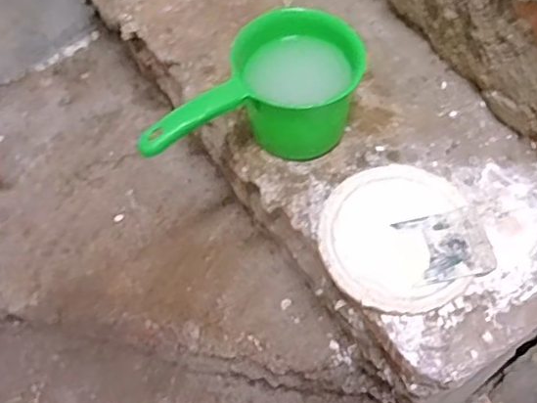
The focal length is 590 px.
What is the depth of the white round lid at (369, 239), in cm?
65.0
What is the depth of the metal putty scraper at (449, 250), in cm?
64.4
